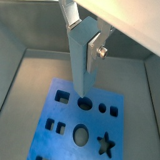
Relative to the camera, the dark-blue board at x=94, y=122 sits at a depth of 26.6 centimetres.
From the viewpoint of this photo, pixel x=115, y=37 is 35.7 centimetres away.
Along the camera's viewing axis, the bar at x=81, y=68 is 14.2 centimetres out.
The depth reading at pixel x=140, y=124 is 30.7 centimetres.
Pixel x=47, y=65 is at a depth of 40.9 centimetres.
